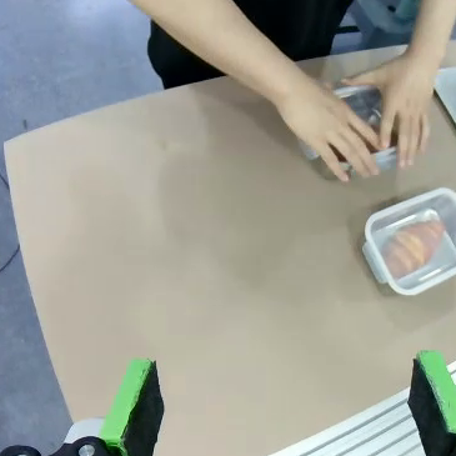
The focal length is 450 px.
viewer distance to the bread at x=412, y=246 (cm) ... 67.7
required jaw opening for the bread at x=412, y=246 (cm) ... 6.4
